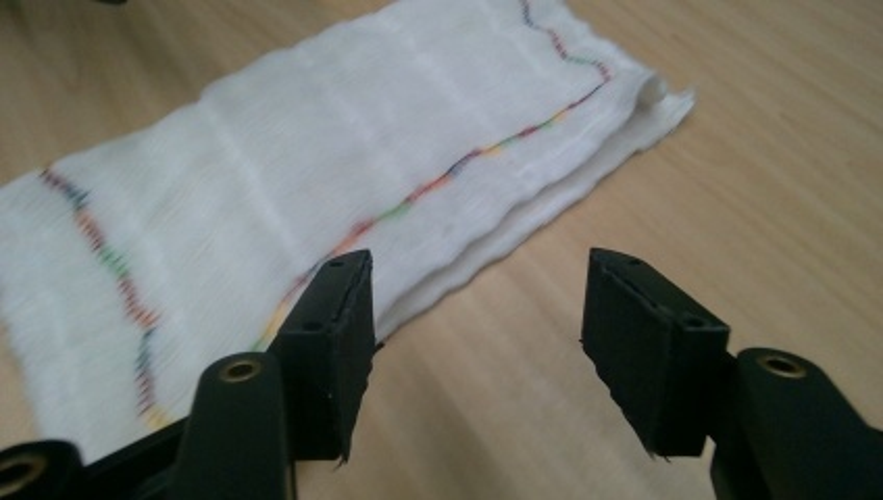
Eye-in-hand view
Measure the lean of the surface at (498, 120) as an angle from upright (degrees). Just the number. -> 89
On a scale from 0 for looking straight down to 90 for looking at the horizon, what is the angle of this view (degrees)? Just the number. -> 31
